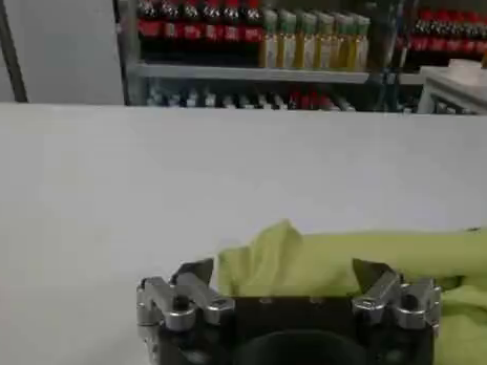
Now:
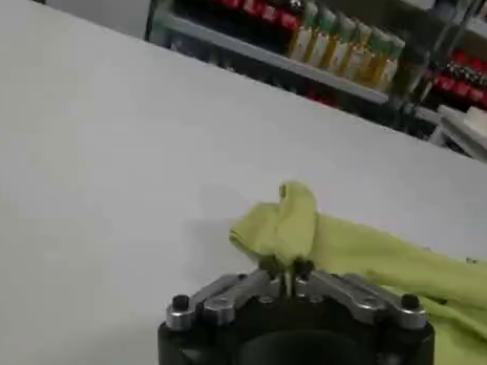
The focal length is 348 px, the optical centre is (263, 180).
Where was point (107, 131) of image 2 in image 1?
[118, 210]
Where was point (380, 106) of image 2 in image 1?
[363, 84]
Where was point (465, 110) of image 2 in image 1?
[446, 64]
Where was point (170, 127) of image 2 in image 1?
[171, 185]
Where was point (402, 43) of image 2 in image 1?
[366, 20]
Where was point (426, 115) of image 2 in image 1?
[410, 80]
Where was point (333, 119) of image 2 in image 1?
[318, 122]
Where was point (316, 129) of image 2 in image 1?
[304, 139]
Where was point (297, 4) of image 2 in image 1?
[256, 16]
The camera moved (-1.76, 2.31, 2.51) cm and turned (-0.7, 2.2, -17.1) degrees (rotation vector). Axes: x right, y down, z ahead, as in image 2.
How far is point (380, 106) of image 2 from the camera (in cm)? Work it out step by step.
Match in image 1: (363, 84)
Lens distortion: small
Corrected for the turn = (363, 84) rotated by (0.7, -2.2, 17.1) degrees = (373, 112)
Disparity in x = 373 − 380 = -7 px, too small to triangulate
Depth ≈ 140.8 cm
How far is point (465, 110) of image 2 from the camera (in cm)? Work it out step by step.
Match in image 1: (446, 64)
Lens distortion: small
Corrected for the turn = (446, 64) rotated by (0.7, -2.2, 17.1) degrees = (456, 118)
Disparity in x = 456 − 465 = -9 px, too small to triangulate
Depth ≈ 144.5 cm
